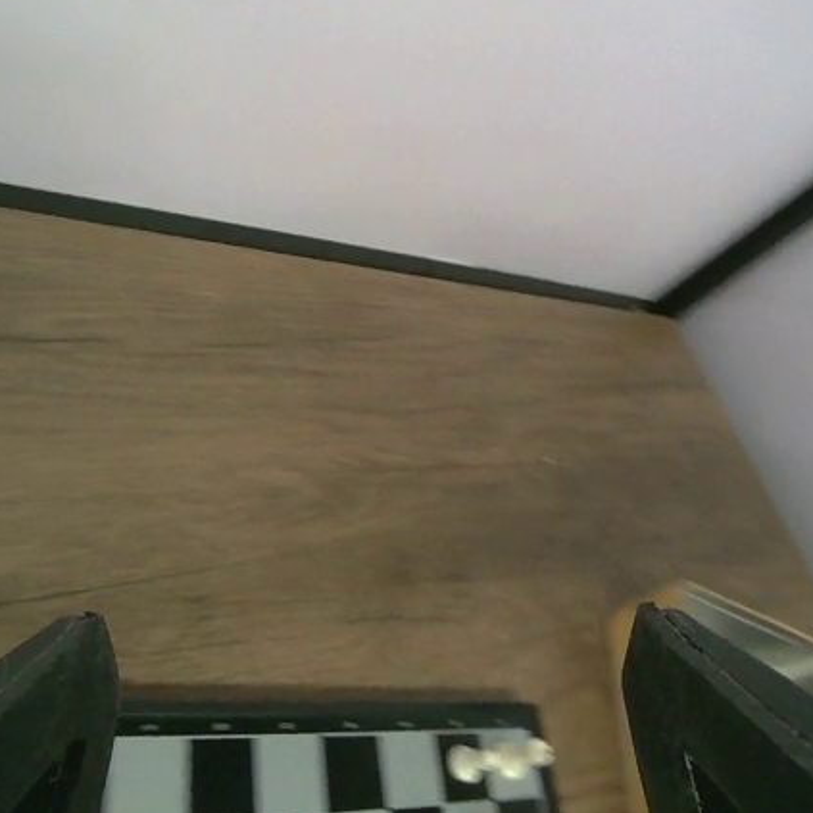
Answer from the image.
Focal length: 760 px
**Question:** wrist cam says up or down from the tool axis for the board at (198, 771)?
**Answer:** Down.

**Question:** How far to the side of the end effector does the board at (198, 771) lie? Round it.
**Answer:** 7 centimetres to the left.

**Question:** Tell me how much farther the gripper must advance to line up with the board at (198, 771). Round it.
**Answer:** Roughly 14 centimetres.

